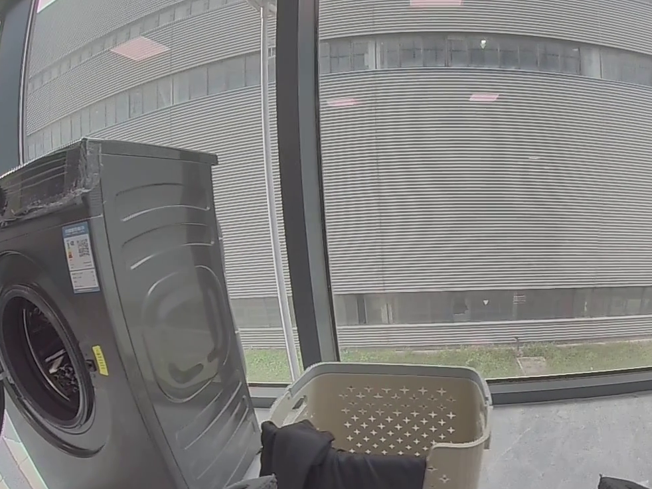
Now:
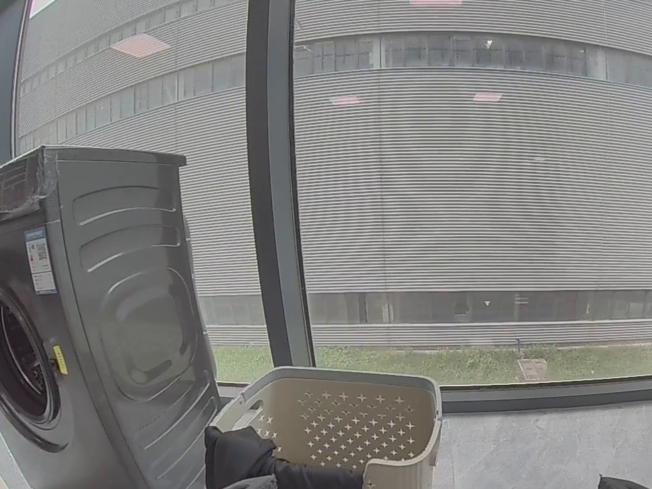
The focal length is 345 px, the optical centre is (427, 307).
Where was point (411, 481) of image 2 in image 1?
[470, 464]
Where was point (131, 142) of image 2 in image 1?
[149, 142]
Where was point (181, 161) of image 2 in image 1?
[213, 160]
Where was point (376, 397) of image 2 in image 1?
[418, 389]
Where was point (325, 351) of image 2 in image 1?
[350, 349]
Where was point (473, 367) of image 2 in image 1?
[494, 361]
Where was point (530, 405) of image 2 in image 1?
[550, 396]
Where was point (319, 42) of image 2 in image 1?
[345, 44]
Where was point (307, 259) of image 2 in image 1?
[330, 258]
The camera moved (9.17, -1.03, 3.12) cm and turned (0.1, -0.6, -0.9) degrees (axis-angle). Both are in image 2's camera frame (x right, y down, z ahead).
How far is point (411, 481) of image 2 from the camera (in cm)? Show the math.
Match in image 1: (470, 464)
Lens distortion: too large to triangulate
Estimated depth: about 46.2 cm
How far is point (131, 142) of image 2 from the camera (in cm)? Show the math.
Match in image 1: (149, 142)
Lens distortion: too large to triangulate
Estimated depth: about 90.1 cm
